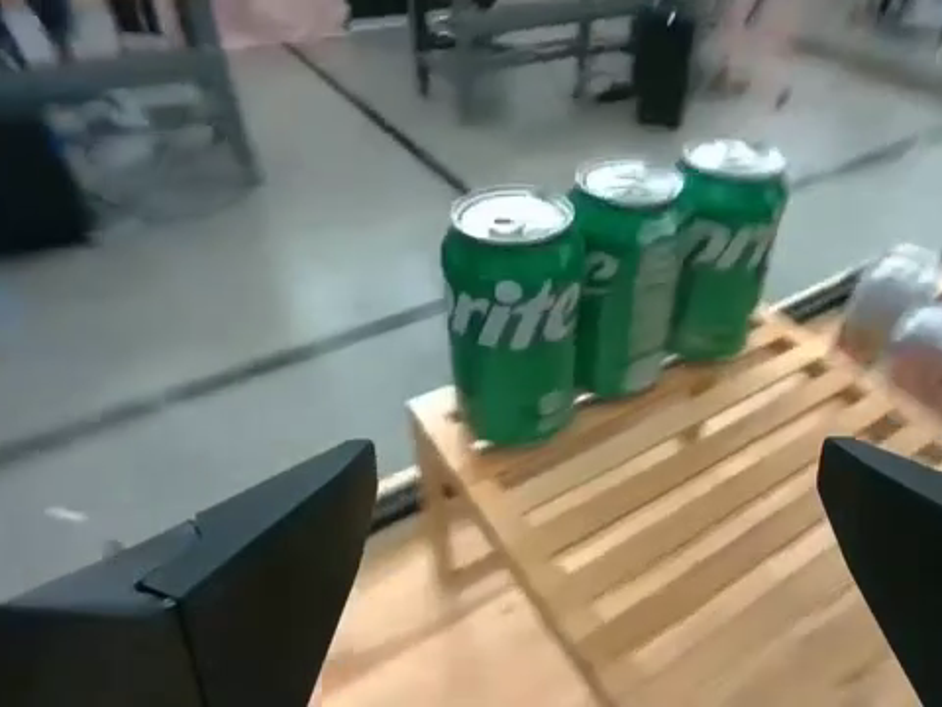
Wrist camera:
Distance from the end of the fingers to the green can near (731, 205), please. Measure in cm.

About 26 cm.

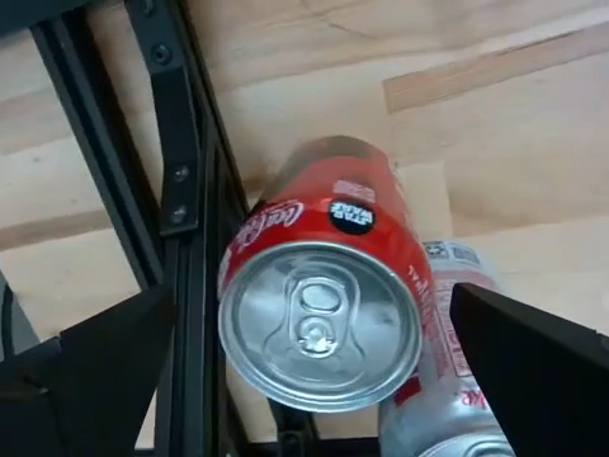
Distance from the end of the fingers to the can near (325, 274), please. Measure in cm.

About 1 cm.

